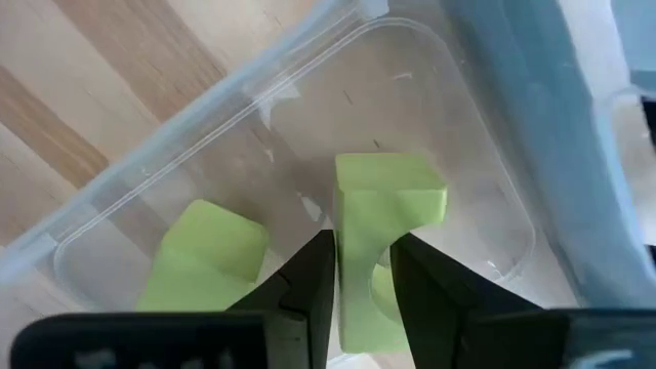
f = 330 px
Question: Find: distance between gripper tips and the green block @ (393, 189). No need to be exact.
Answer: Close to 3 cm.

